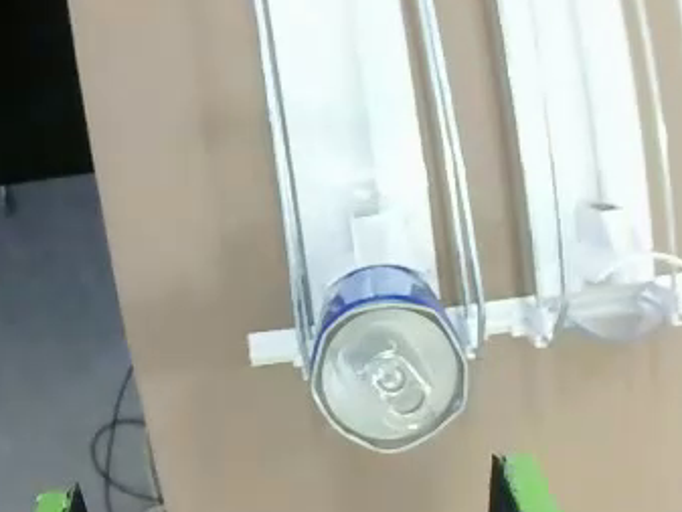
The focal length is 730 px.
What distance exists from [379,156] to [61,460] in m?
1.222

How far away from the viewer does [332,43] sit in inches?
13.89

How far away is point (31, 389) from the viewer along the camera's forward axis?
1.323 meters

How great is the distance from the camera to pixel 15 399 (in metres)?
1.325

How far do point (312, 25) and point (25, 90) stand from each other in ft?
2.102

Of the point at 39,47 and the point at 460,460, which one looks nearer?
the point at 460,460

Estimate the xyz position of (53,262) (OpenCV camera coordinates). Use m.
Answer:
(-0.536, 0.009, 1.294)

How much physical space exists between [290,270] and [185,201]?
2.55 inches

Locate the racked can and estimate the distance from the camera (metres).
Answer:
(391, 379), 0.235 metres

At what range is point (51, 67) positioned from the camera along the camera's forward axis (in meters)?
0.850

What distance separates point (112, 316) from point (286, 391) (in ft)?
3.299

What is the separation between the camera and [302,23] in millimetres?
352

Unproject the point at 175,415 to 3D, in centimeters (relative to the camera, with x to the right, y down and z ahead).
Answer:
(-8.9, 8.7, 38.2)

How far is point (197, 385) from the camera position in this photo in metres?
0.380

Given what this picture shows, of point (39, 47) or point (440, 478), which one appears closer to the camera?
point (440, 478)

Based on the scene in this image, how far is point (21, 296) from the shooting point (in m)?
1.302

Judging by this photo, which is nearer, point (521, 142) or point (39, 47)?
point (521, 142)

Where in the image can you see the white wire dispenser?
(359, 69)

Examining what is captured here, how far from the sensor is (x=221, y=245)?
37.1 cm
